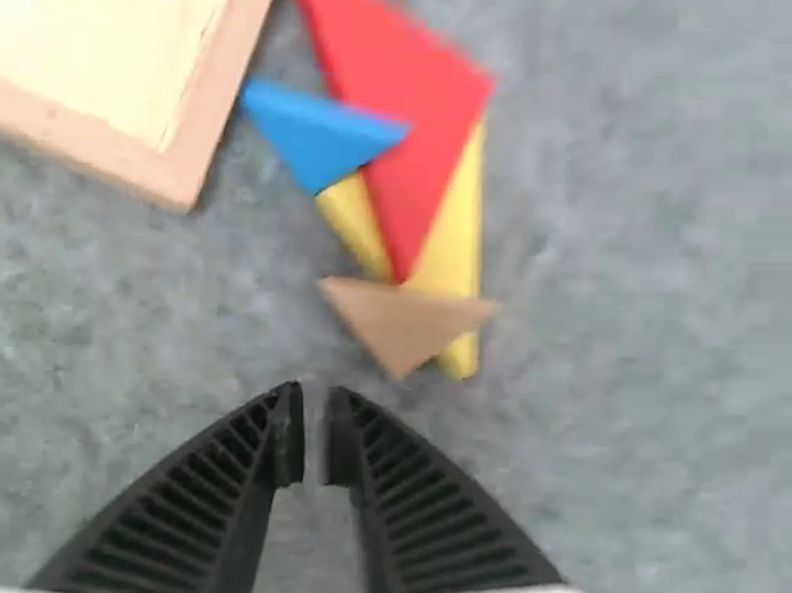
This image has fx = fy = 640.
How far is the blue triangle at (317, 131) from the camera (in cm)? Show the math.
Real span ≈ 2.5 cm
Endpoints: (301, 185), (328, 99)
Apparent span = √((328 − 301)² + (185 − 99)²) = 90 px
Distance = focal length × real span / apparent span = 640 × 2.5 / 90 = 17.8 cm
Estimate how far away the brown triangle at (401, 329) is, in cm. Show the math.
Real span ≈ 2.6 cm
Endpoints: (394, 377), (408, 289)
Apparent span = √((408 − 394)² + (377 − 289)²) = 89 px
Distance = focal length × real span / apparent span = 640 × 2.6 / 89 = 18.7 cm
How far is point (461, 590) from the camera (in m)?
0.08
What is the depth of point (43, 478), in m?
0.15
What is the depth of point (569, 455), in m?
0.22
